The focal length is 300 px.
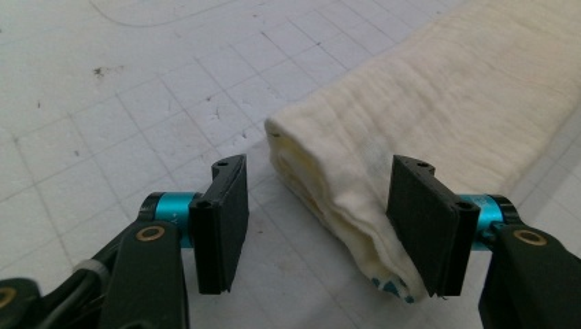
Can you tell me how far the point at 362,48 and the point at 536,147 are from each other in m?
0.10

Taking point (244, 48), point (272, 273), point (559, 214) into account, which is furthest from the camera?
point (244, 48)

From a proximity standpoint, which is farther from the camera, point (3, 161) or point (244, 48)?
point (244, 48)

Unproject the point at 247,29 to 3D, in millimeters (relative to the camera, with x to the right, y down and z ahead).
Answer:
(-23, -73, 160)

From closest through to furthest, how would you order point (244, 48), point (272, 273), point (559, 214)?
point (272, 273)
point (559, 214)
point (244, 48)

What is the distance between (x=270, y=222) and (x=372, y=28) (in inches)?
5.15

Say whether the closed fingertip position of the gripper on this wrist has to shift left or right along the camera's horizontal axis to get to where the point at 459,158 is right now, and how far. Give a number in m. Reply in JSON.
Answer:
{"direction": "right", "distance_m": 0.055}

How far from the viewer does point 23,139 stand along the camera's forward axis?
0.11m

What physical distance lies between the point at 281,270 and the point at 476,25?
184 millimetres

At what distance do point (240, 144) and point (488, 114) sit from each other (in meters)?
0.11

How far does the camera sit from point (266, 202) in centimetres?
11.1

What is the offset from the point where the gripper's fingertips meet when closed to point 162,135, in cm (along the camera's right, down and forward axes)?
(-6.2, -2.0, 0.8)

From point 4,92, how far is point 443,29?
22.1 cm

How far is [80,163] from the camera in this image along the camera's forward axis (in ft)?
0.36

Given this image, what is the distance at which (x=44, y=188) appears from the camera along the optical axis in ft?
0.34

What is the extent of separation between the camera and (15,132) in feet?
0.38

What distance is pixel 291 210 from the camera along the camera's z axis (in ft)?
0.36

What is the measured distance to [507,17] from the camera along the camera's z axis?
0.19 meters

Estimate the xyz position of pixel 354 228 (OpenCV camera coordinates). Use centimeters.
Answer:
(1.9, 1.9, 8.9)

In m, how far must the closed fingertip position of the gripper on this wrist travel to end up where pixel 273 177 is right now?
0.02

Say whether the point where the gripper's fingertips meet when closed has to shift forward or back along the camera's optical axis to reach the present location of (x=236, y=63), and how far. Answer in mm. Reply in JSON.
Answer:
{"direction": "forward", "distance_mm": 32}

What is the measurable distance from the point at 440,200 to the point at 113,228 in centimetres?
10.1

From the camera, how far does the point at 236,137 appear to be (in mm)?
124

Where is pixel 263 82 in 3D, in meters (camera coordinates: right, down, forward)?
(-0.013, -0.039, 0.141)

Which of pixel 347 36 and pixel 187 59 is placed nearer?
pixel 187 59

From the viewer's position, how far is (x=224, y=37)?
15.5 cm

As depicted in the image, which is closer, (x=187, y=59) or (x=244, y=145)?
(x=244, y=145)
